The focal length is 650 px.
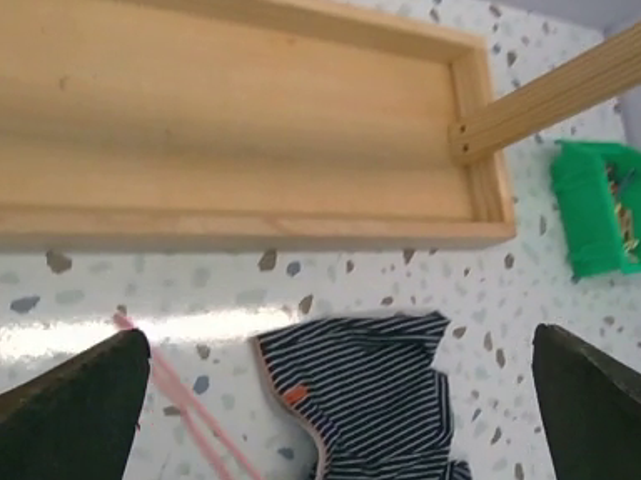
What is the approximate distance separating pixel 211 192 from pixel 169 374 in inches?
6.16

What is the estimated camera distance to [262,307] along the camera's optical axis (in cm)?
57.6

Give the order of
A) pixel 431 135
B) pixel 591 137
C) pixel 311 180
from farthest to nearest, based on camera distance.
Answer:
pixel 591 137, pixel 431 135, pixel 311 180

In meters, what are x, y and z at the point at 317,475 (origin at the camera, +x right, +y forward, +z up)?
(-0.001, 0.519, -0.187)

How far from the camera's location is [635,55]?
513 mm

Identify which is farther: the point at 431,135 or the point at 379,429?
the point at 431,135

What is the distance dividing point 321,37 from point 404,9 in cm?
14.1

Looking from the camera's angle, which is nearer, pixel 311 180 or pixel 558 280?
pixel 311 180

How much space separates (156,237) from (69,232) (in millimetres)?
63

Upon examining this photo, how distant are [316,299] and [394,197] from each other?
14.2cm

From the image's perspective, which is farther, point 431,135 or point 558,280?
point 558,280

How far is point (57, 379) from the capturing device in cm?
11.5

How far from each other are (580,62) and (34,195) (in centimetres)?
46.7

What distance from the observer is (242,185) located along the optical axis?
58.9cm

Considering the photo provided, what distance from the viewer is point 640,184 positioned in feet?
2.609

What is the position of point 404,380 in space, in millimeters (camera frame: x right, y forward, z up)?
(78, 595, -129)

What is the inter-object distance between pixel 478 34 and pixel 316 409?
1.669 feet

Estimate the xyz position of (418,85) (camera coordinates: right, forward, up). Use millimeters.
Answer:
(109, 719, 173)

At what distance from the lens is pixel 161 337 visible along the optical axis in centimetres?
53.0

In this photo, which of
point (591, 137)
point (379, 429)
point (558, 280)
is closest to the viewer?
point (379, 429)

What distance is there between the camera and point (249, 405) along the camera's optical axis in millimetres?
550

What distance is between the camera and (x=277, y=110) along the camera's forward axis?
24.60 inches

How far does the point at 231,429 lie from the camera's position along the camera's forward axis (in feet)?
1.768
